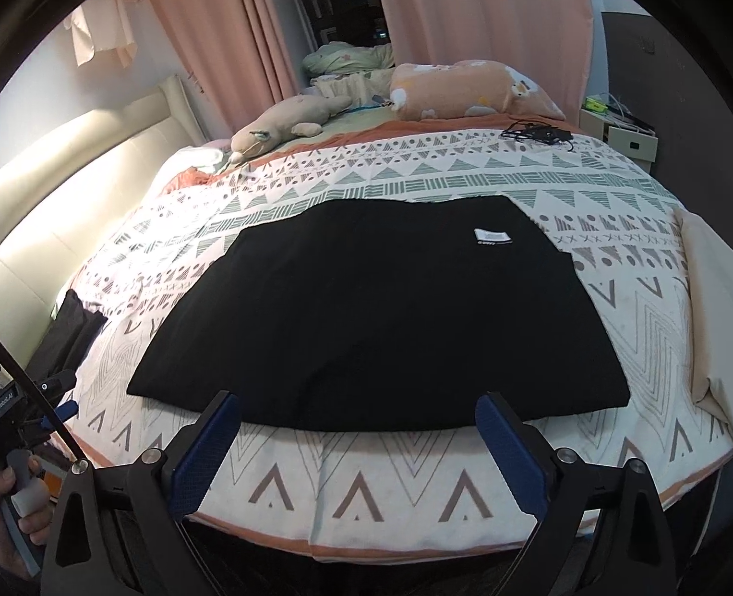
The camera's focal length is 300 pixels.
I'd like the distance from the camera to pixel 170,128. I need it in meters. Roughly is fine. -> 1.07
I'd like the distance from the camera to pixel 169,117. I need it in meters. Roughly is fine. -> 1.06
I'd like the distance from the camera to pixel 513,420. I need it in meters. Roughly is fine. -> 0.09
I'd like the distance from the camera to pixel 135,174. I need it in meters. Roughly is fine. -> 0.90
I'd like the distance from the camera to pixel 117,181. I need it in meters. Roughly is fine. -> 0.81
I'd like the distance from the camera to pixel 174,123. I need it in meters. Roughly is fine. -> 1.09
